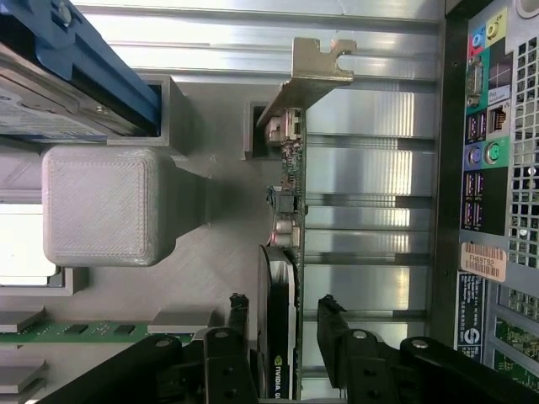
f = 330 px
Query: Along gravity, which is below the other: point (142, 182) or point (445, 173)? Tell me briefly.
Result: It's point (445, 173).
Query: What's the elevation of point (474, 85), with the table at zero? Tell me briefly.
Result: It's 32 mm up.
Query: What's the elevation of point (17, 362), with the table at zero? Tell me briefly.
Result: It's 0 mm up.
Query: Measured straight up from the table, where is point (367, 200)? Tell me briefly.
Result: Its height is 0 mm.
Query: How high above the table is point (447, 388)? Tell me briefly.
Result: It's 139 mm up.
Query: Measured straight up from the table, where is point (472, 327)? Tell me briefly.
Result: It's 21 mm up.
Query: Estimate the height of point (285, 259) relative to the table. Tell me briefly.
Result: It's 76 mm up.
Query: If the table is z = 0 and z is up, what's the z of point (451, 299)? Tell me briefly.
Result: Its height is 19 mm.
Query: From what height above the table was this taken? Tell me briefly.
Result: The camera is at 219 mm.
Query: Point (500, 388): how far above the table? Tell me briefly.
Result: Its height is 148 mm.
